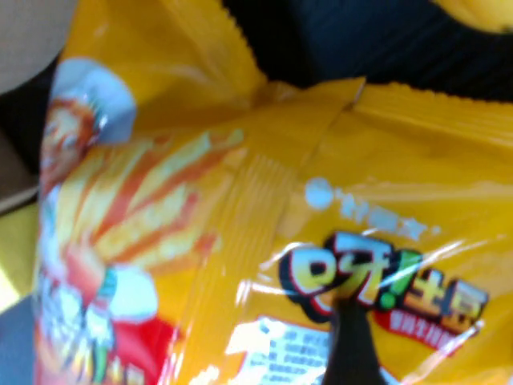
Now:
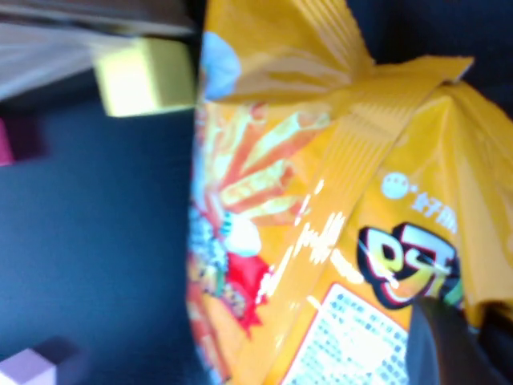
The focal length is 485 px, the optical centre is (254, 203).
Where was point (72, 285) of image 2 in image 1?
out of view
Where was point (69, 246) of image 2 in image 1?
out of view
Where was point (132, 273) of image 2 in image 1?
out of view
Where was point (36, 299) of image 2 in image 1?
out of view
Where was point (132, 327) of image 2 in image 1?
out of view
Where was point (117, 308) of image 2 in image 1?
out of view
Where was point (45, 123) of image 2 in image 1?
out of view
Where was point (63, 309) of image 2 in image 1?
out of view
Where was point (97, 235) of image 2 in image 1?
out of view
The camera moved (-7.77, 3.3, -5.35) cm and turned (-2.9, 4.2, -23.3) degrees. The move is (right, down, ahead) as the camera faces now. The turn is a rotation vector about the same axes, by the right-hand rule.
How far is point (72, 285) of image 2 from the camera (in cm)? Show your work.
Same point in image 1: out of view, so can't triangulate
Depth by eye ≈ 37.7 cm
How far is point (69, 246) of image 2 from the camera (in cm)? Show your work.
Same point in image 1: out of view, so can't triangulate
Depth by eye ≈ 37.1 cm
